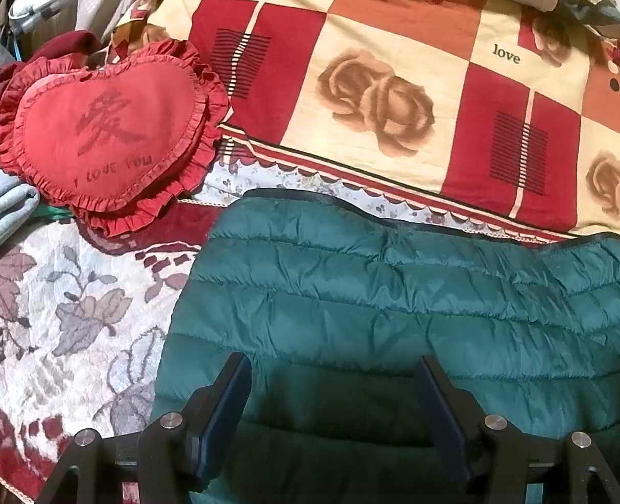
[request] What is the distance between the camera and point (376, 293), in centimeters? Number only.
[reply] 19.1
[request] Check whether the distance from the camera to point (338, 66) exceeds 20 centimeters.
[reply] Yes.
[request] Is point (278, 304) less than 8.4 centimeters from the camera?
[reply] No.
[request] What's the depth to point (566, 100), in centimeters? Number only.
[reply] 40.8
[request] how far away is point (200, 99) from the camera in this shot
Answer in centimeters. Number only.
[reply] 49.8
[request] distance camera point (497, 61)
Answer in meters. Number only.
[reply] 0.420
